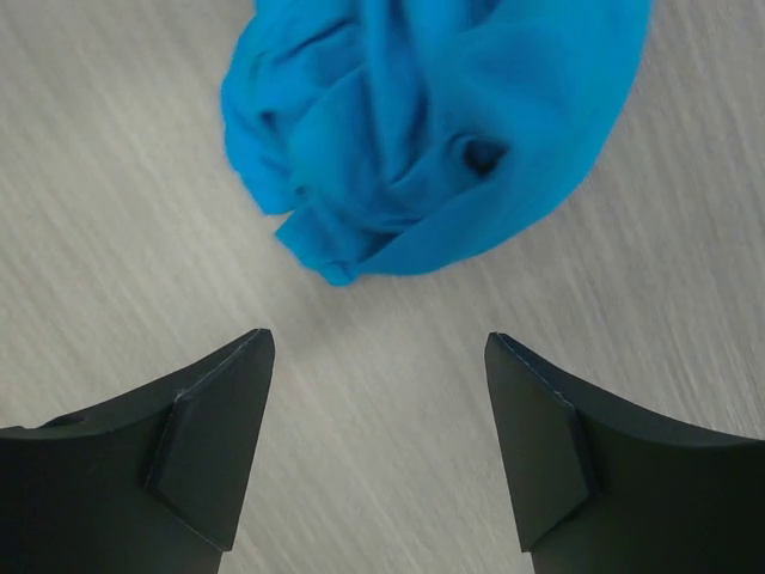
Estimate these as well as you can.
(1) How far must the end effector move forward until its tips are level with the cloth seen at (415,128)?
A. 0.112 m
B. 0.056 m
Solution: B
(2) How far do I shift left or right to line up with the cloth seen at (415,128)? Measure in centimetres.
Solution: right 1.3 cm
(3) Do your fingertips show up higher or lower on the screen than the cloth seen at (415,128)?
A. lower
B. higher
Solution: A
